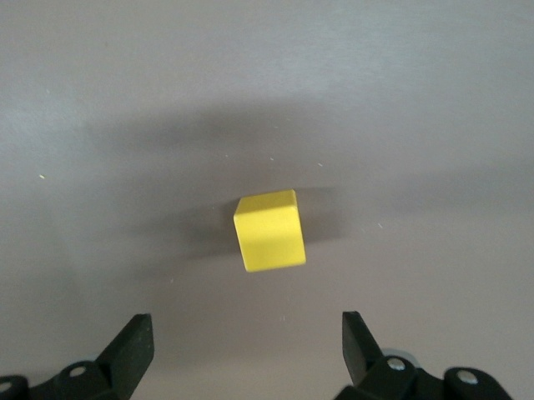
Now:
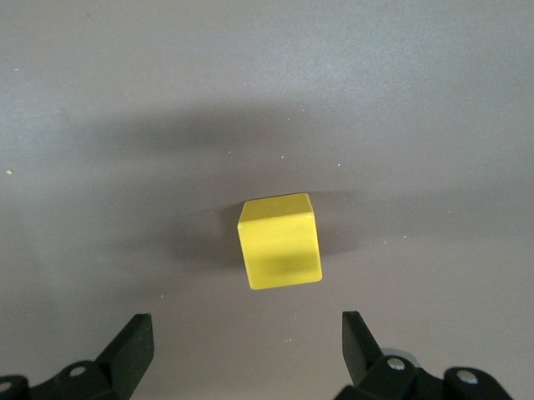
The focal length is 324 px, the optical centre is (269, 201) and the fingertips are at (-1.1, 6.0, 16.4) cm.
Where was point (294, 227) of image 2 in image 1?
[281, 219]
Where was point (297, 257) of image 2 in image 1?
[284, 244]
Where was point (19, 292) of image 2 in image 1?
[50, 279]
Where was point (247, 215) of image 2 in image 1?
[241, 209]
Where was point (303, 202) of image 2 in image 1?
[289, 197]
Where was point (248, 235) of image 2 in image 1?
[242, 226]
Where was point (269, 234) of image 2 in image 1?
[260, 225]
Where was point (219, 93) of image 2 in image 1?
[215, 95]
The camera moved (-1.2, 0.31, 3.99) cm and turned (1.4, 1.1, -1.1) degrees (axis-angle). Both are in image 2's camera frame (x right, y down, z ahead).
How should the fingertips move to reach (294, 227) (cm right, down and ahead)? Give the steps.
Match in image 1: (281, 219)
Lens distortion: small
With the camera's turn undone = (281, 219) rotated by (-1.4, -1.1, 1.1) degrees = (274, 227)
Parallax in x = 274 - 294 = -20 px
Pixels from centre = 274 - 269 = 5 px
Depth = (focal length × move right - pixels from centre × move ahead) / parallax = (324 × (-1.2) - 5 × 3.99) / (-20) = (-388.8 - 19.95) / (-20) = -408.75 / (-20) = 20.4 cm
Right of the camera = (x - centre x) × depth / focal length = (294 - 269) × 20.4 / 324 = 1.6 cm
Down from the camera = (y - centre y) × depth / focal length = (227 - 201) × 20.4 / 324 = 1.6 cm
Offset = (right, down, depth) - fingertips = (1.6, 1.6, 20.4) - (-1.1, 6.0, 16.4) = (2.7, -4.4, 4.0) cm
Between the fingers? no
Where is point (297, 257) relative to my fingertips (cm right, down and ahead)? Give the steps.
Match in image 1: (284, 244)
Lens distortion: small
With the camera's turn undone = (284, 244) rotated by (-1.4, -1.1, 1.1) degrees = (277, 252)
Parallax in x = 277 - 297 = -20 px
Pixels from centre = 277 - 269 = 8 px
Depth = (focal length × move right - pixels from centre × move ahead) / parallax = (324 × (-1.2) - 8 × 3.99) / (-20) = (-388.8 - 31.92) / (-20) = -420.72 / (-20) = 21.0 cm
Right of the camera = (x - centre x) × depth / focal length = (297 - 269) × 21.0 / 324 = 1.8 cm
Down from the camera = (y - centre y) × depth / focal length = (257 - 201) × 21.0 / 324 = 3.6 cm
Offset = (right, down, depth) - fingertips = (1.8, 3.6, 21.0) - (-1.1, 6.0, 16.4) = (2.9, -2.4, 4.6) cm
Between the fingers? no
